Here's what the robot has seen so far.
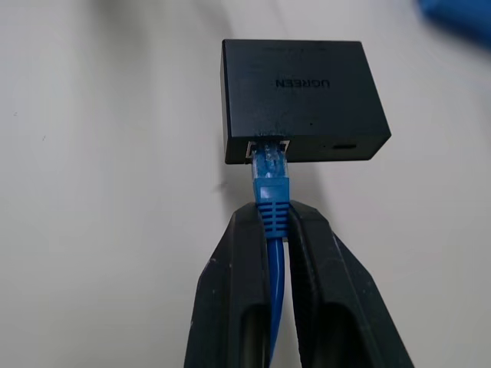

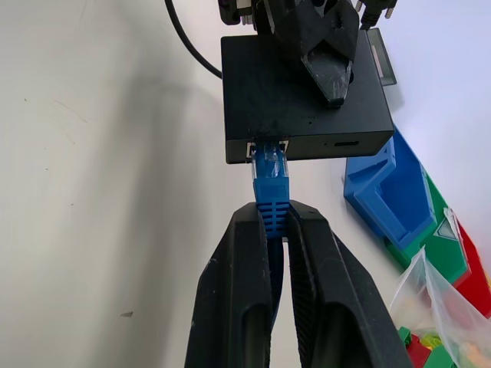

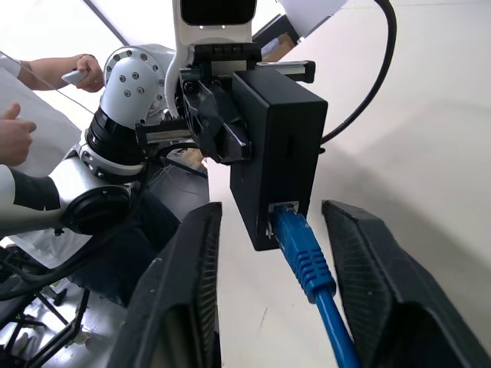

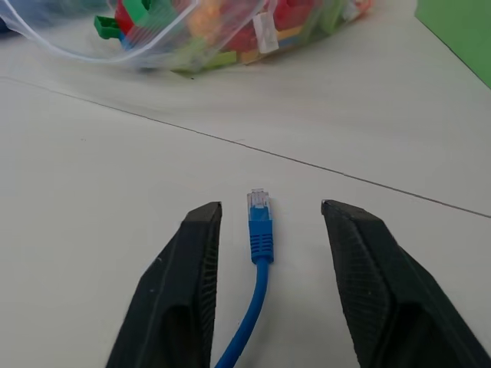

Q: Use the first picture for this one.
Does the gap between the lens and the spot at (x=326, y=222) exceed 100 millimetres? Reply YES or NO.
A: NO
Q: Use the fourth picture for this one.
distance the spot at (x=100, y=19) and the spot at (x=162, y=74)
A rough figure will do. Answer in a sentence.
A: The vector from the spot at (x=100, y=19) to the spot at (x=162, y=74) has a length of 70 millimetres.
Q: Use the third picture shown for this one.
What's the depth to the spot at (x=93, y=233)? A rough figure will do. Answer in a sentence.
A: The depth of the spot at (x=93, y=233) is 291 millimetres.
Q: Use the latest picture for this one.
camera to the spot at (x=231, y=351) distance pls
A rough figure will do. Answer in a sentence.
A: The range from the camera to the spot at (x=231, y=351) is 97 millimetres.
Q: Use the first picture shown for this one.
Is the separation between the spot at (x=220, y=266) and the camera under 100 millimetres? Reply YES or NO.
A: YES
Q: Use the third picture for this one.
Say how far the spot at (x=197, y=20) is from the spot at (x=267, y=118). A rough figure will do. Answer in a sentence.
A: The real-world distance between the spot at (x=197, y=20) and the spot at (x=267, y=118) is approximately 96 millimetres.
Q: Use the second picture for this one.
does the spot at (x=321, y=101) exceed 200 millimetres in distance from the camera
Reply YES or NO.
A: NO
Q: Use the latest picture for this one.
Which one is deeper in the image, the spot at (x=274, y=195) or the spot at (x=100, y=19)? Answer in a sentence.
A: From the camera's viewpoint, the farther of the spot at (x=100, y=19) and the spot at (x=274, y=195) is the spot at (x=100, y=19).
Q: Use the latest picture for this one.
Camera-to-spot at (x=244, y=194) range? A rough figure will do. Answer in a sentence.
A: The range from the camera to the spot at (x=244, y=194) is 165 millimetres.
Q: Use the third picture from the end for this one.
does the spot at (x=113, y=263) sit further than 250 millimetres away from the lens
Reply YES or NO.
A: NO
